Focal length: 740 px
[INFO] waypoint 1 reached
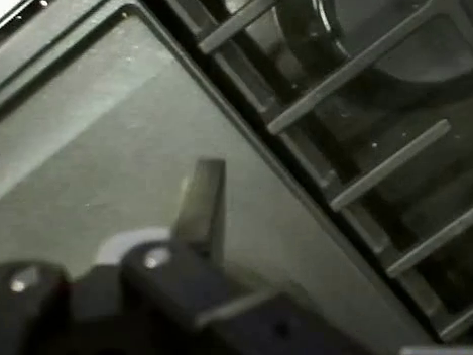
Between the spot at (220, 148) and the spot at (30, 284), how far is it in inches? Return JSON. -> {"estimate_in": 12.4}
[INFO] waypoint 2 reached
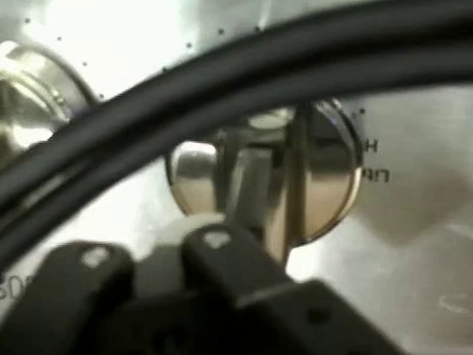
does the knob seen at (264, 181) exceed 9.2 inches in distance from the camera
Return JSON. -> {"estimate": false}
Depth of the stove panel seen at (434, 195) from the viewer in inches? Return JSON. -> {"estimate_in": 7.7}
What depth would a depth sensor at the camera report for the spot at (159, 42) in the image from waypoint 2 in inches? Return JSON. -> {"estimate_in": 7.5}
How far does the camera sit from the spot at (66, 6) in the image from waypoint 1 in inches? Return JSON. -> {"estimate_in": 15.2}
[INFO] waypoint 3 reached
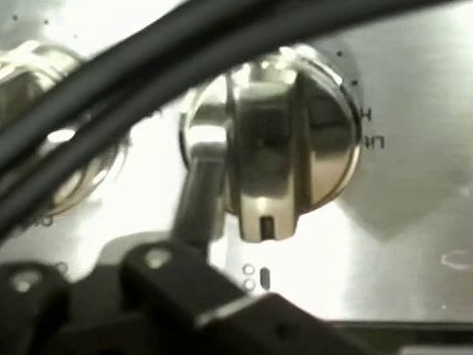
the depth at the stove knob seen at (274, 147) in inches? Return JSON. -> {"estimate_in": 7.3}
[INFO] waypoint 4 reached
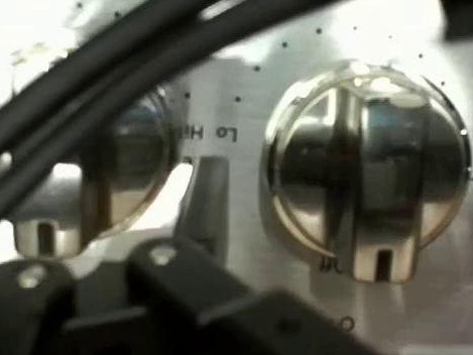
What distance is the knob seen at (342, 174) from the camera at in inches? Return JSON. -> {"estimate_in": 6.8}
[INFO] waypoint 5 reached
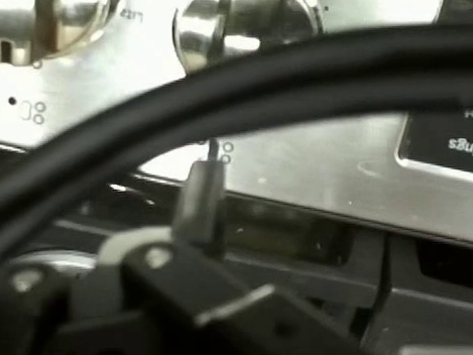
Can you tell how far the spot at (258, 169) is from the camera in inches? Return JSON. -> {"estimate_in": 10.9}
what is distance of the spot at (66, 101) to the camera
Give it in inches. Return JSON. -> {"estimate_in": 10.8}
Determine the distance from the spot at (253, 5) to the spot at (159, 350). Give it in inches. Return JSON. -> {"estimate_in": 5.4}
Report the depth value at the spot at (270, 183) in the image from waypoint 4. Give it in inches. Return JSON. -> {"estimate_in": 7.3}
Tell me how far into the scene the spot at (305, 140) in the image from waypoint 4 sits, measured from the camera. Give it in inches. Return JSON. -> {"estimate_in": 6.9}
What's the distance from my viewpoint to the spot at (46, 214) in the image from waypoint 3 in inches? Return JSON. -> {"estimate_in": 8.8}
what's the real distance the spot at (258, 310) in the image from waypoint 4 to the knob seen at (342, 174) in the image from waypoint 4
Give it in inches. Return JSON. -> {"estimate_in": 3.1}
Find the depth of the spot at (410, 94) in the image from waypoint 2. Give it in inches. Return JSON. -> {"estimate_in": 7.3}
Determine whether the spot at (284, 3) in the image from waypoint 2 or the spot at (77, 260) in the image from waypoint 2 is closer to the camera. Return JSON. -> {"estimate": "spot at (77, 260) in the image from waypoint 2"}
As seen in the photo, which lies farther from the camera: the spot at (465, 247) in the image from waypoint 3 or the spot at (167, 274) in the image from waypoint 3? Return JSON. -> {"estimate": "spot at (465, 247) in the image from waypoint 3"}
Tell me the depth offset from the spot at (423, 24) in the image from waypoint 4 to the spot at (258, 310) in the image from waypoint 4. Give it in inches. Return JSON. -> {"estimate_in": -3.4}
